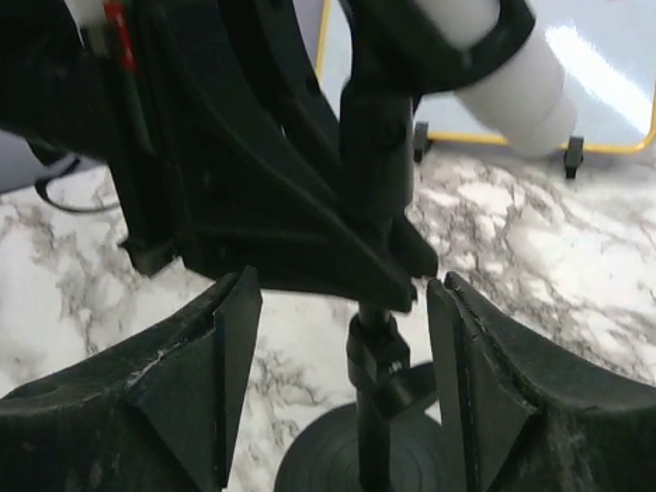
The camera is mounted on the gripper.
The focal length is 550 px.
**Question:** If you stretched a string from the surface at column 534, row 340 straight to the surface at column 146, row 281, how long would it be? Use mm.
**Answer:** 426 millimetres or so.

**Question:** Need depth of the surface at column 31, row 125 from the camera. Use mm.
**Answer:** I'd say 226 millimetres.

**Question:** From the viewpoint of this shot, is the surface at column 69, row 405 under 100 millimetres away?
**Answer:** Yes

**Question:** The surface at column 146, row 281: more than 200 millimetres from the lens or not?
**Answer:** Yes

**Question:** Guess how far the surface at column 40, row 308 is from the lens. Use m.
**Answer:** I'd say 0.465 metres.

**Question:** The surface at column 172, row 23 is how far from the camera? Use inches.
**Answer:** It's about 6.1 inches away.

